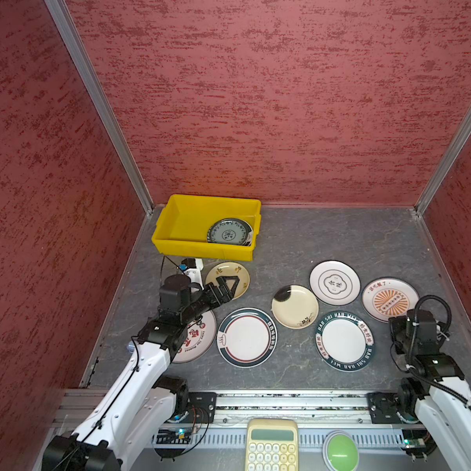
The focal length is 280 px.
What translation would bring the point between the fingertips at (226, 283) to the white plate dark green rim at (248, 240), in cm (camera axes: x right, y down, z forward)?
3.9, -11.6, 28.5
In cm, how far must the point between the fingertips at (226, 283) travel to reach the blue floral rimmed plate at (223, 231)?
35.9
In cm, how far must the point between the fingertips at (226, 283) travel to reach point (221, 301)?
10.6
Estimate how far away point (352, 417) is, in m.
0.743
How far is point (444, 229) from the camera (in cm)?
113.3
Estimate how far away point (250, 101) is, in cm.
91.9
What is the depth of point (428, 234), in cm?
122.9
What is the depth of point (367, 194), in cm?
123.4
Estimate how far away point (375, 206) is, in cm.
126.7
